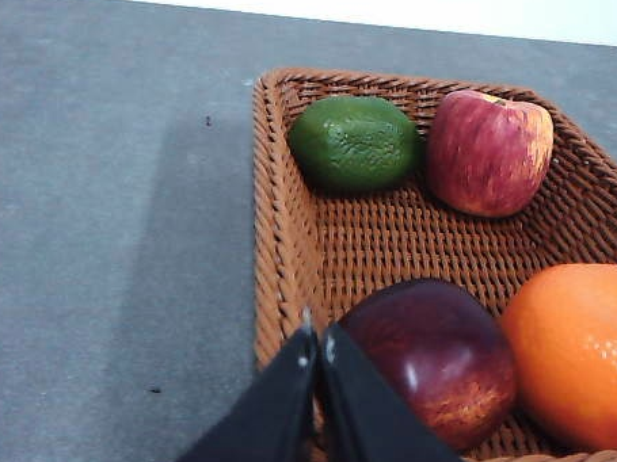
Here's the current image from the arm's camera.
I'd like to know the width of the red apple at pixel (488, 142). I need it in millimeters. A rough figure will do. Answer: 68 millimetres.
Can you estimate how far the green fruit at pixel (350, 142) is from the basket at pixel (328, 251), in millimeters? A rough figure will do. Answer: 64 millimetres.
